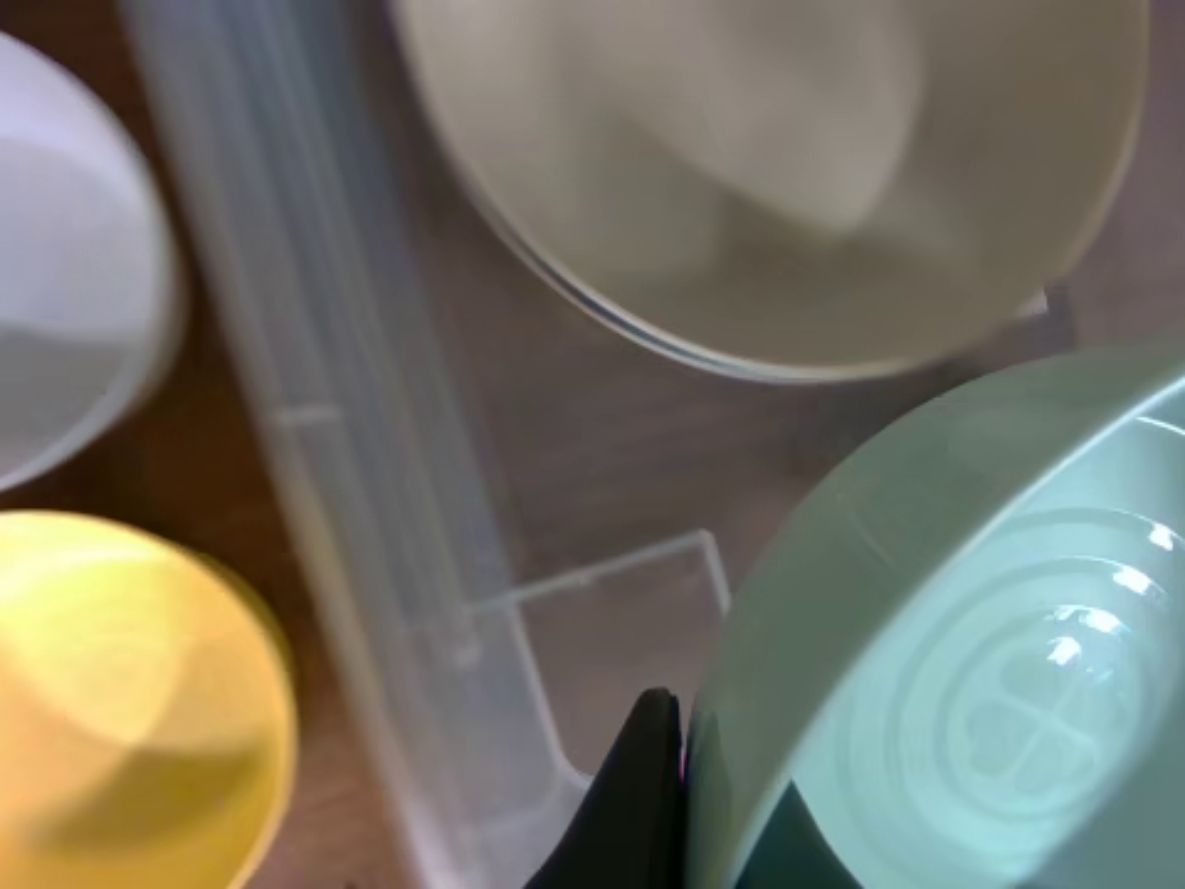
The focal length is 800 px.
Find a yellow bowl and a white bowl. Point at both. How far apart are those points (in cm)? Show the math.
Yellow bowl: at (82, 692), depth ≈ 23.6 cm
White bowl: at (8, 275), depth ≈ 23.2 cm
Offset across the image ≈ 12.5 cm
Depth offset = 23.6 - 23.2 = 0.4 cm
Distance = sqrt(offset across the image^2 + depth offset^2) = sqrt(12.5^2 + 0.4^2) = 12.5 cm
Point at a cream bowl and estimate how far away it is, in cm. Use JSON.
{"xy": [773, 149], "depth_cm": 25.3}
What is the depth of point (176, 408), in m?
0.242
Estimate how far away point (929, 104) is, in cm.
25.8
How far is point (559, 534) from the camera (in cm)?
26.6
